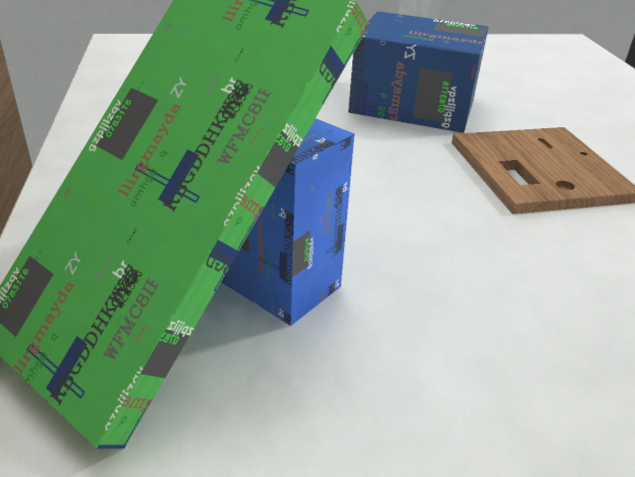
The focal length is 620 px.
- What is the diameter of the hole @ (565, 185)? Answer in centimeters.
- 1.4 centimetres.
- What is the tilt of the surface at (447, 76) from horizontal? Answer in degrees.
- 90 deg.
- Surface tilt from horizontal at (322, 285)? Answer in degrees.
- 90 deg.
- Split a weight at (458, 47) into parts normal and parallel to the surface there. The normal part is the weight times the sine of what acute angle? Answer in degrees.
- 88 deg.
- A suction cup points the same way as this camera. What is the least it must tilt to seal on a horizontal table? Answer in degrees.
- 54 deg.
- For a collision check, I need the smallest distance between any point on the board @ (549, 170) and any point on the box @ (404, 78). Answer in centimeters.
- 1.6 centimetres.
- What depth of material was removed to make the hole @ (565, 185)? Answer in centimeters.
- 0.5 centimetres.
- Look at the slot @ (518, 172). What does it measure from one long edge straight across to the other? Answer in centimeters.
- 1.7 centimetres.
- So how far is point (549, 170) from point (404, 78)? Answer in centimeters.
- 14.9 centimetres.
